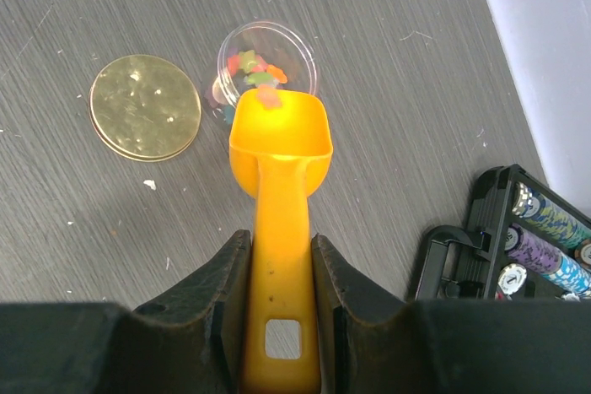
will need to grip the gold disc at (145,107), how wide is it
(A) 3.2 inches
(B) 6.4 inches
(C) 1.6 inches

(A) 3.2 inches

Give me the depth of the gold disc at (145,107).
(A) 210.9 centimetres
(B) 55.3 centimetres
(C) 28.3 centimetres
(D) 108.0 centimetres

(C) 28.3 centimetres

